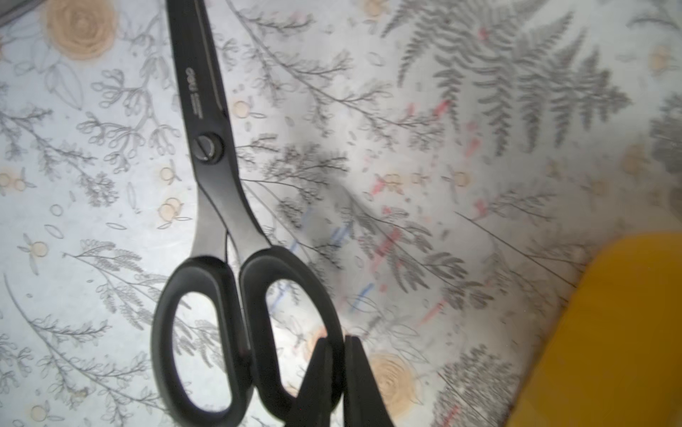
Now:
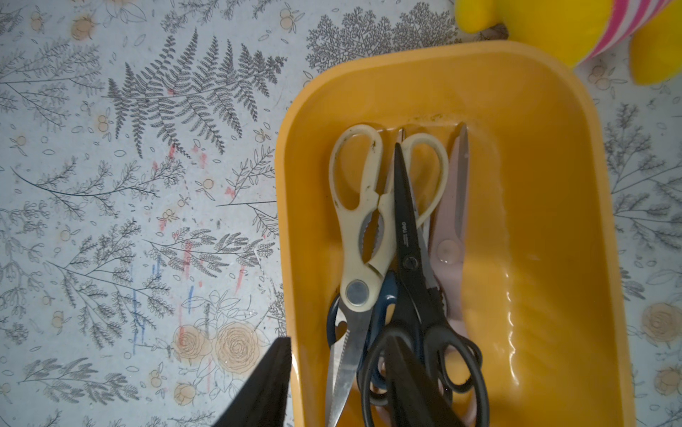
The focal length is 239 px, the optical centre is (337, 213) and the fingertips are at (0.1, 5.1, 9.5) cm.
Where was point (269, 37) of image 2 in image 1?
[629, 63]
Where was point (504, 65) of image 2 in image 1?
out of view
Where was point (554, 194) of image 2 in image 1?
out of view
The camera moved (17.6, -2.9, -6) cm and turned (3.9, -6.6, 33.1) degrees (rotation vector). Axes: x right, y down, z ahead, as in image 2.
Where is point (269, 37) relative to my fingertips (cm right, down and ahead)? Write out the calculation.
In image 1: (629, 63)
Lens distortion: small
Without the rotation = (629, 63) rotated by (-3.9, 6.6, -33.1) degrees = (541, -82)
Parallax in x = 541 - 269 = 272 px
Pixels from centre = 541 - 337 = 204 px
Depth = (focal length * move right - pixels from centre * move ahead) / parallax = (239 * 17.6 - 204 * (-6)) / 272 = (4206.4 - (-1224)) / 272 = 5430.4 / 272 = 20.0 cm
Right of the camera: about -5.7 cm
Down from the camera: about -13.7 cm
Offset = (right, down, depth) - fingertips = (-5.7, -13.7, 20.0) - (0.1, 5.1, 9.5) = (-5.8, -18.8, 10.5) cm
Would closing now pinch that exact spot? no
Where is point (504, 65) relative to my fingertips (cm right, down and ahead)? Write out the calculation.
In image 1: out of view, so can't triangulate
Estimated depth: about 12.5 cm
Right of the camera: about 8.8 cm
Down from the camera: about -7.2 cm
Offset = (right, down, depth) - fingertips = (8.8, -7.2, 12.5) - (0.1, 5.1, 9.5) = (8.7, -12.3, 3.0) cm
Would closing now pinch that exact spot? no
